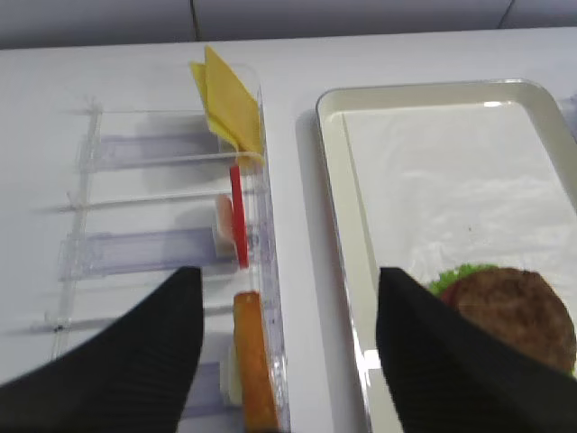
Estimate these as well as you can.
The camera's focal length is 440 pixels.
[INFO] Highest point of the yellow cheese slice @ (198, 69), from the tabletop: 3.3 inches
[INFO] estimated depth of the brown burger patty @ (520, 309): 13.2 inches
